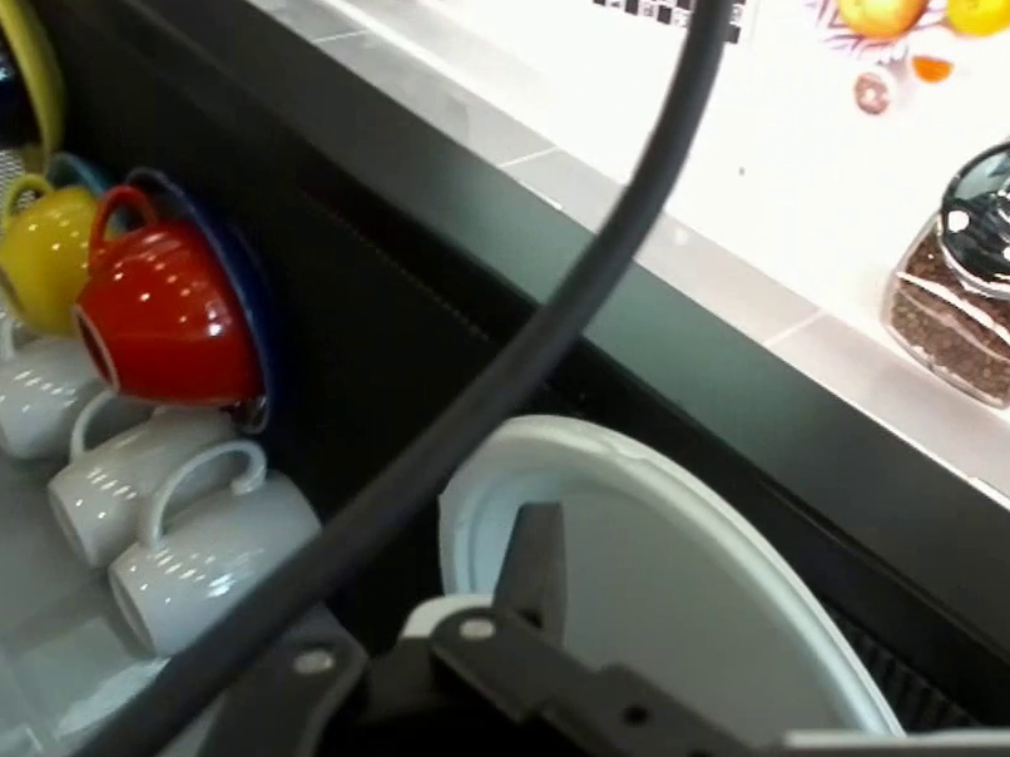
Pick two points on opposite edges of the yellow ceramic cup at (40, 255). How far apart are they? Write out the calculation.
Physical span ≈ 8.2 cm
Endpoints: (26, 326), (54, 187)
Span in the image = sqrt((54 - 26)^2 + (326 - 187)^2) = 142 px
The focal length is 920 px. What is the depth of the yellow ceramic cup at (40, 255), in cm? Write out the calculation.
Distance from the camera = focal length * physical span / span in the image = 920 * 8.2 / 142 = 53.1 cm
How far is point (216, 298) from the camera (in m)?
0.421
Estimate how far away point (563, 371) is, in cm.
29.1
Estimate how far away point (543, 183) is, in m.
1.041
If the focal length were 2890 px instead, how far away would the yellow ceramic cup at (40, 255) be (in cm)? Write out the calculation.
Distance from the camera = focal length * physical span / span in the image = 2890 * 8.2 / 142 = 166.9 cm
